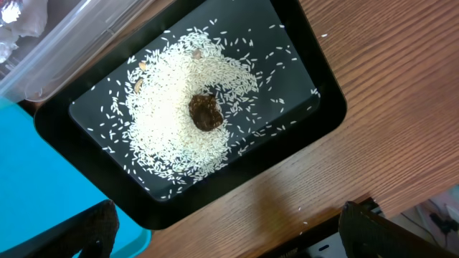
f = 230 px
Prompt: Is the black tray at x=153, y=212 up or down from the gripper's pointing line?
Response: down

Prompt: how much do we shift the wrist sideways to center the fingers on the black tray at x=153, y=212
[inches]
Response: left 3.8 in

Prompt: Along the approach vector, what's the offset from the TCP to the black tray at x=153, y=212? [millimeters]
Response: around 156 mm

